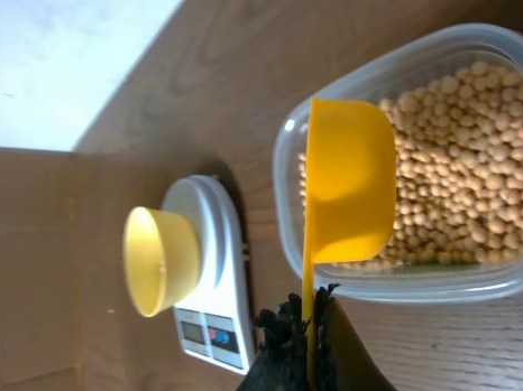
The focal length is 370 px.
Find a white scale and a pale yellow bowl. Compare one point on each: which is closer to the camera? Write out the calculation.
White scale: at (211, 312), depth: about 41.0 cm
Pale yellow bowl: at (164, 231), depth: about 36.9 cm
Depths: 36.9 < 41.0
Closer: pale yellow bowl
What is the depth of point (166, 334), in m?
0.559
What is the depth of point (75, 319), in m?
1.000
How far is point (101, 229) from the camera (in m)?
0.819
